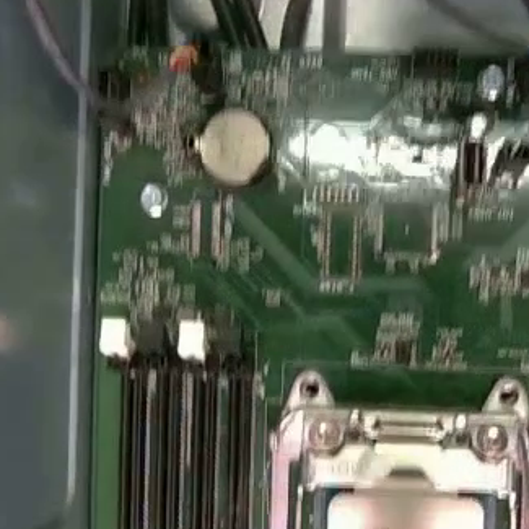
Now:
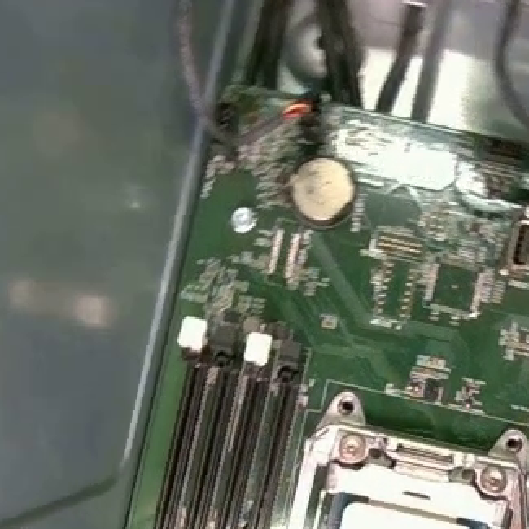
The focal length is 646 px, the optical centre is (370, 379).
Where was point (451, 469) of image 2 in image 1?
[442, 437]
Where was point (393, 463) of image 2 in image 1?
[373, 442]
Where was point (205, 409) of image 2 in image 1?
[151, 421]
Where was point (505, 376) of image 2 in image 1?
[484, 320]
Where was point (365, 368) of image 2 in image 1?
[323, 341]
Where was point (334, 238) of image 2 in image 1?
[260, 200]
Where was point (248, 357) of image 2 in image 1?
[183, 352]
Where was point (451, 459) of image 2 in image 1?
[440, 426]
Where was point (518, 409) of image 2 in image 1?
[505, 354]
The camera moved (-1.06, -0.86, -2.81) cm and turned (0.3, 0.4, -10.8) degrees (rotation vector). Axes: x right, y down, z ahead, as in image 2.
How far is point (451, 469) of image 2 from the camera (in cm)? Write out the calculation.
In image 1: (442, 437)
Lens distortion: small
With the camera's turn undone = (442, 437) rotated by (-0.3, -0.4, 10.8) degrees = (425, 452)
Shift in x = 425 − 451 = -26 px
Pixels from centre = 425 − 370 = 55 px
Depth = (focal length × move right − pixels from centre × move ahead) / shift = (646 × (-1.06) − 55 × (-2.81)) / (-26) = (-684.76 − (-154.55)) / (-26) = -530.21 / (-26) = 20.4 cm
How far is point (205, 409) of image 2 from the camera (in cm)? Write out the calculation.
In image 1: (151, 421)
Lens distortion: small
With the camera's turn undone = (151, 421) rotated by (-0.3, -0.4, 10.8) degrees = (142, 382)
Shift in x = 142 − 205 = -63 px
Pixels from centre = 142 − 370 = -228 px
Depth = (focal length × move right − pixels from centre × move ahead) / shift = (646 × (-1.06) − (-228) × (-2.81)) / (-63) = (-684.76 − 640.68) / (-63) = -1325.44 / (-63) = 21.0 cm
